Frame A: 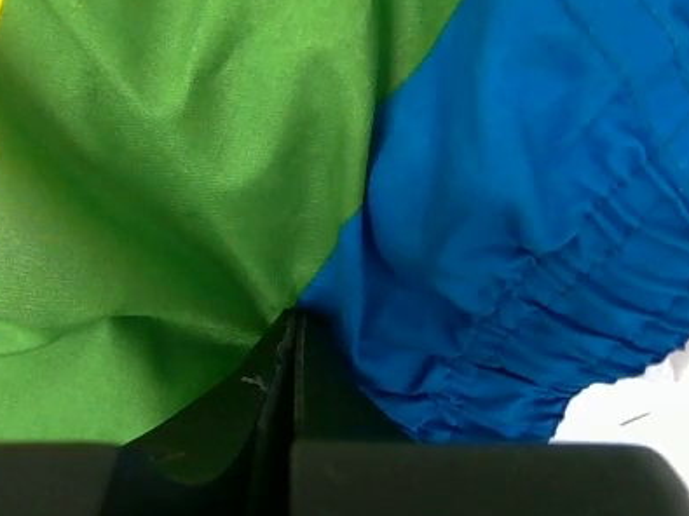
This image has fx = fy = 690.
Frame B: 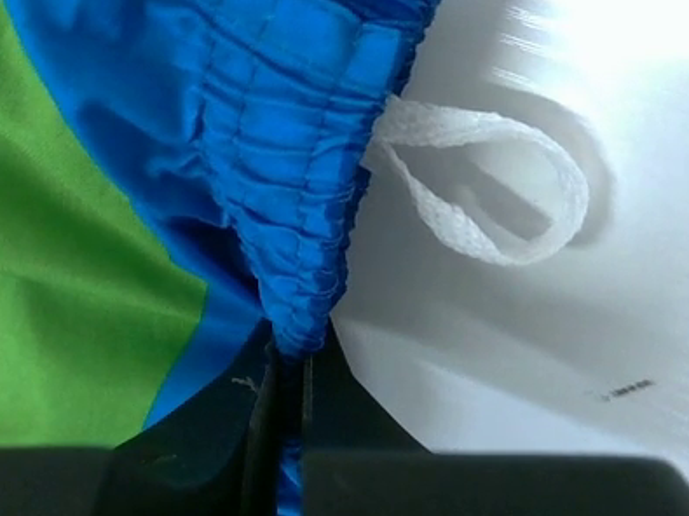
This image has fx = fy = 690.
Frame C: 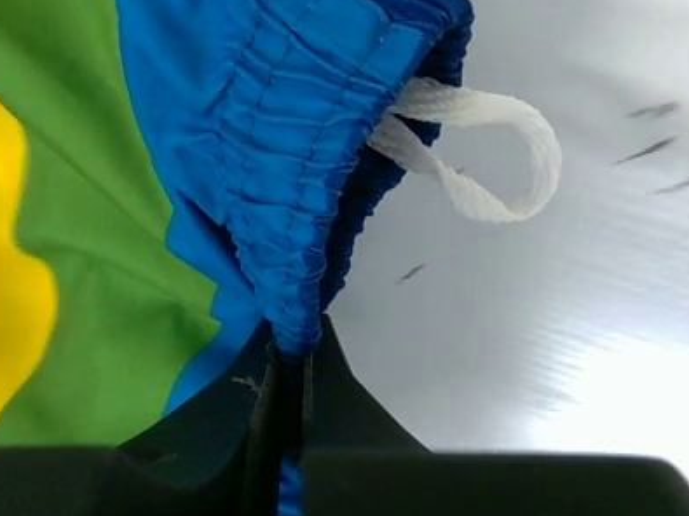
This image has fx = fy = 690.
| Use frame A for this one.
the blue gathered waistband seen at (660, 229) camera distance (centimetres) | 11.0 |
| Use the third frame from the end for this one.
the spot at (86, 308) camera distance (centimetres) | 12.5 |
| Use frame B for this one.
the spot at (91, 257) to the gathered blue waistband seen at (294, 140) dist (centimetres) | 5.8 |
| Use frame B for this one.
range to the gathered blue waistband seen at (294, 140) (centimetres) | 10.6 |
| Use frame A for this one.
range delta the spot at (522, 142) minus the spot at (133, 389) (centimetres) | -2.3 |
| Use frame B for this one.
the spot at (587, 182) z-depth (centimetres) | 11.0 |
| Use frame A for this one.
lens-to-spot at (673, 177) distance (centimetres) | 10.7 |
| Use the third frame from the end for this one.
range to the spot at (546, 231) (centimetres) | 11.0 |
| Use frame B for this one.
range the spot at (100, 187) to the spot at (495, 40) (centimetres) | 7.9 |
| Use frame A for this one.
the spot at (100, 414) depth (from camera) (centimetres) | 13.0 |
